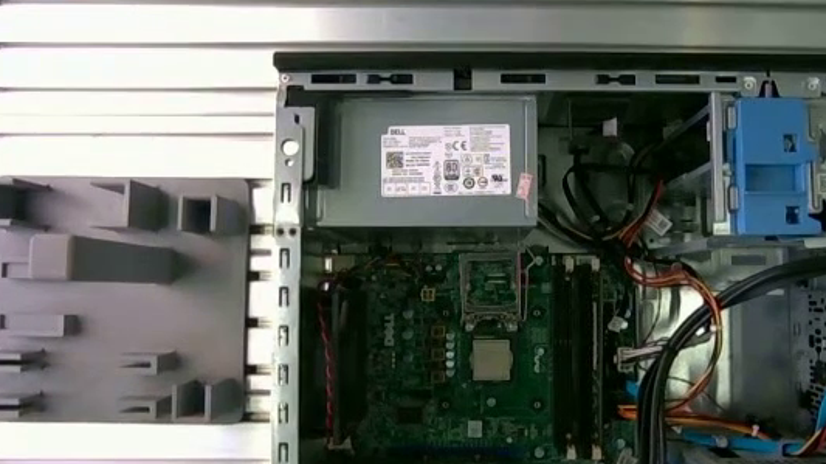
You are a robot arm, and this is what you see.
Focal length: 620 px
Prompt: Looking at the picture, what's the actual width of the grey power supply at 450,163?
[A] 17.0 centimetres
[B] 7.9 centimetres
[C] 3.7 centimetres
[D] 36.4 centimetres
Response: [B]

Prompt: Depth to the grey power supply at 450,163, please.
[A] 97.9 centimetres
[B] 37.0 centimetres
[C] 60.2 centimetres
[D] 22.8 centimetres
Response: [B]

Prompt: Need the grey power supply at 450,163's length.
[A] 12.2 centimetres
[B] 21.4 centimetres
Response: [A]

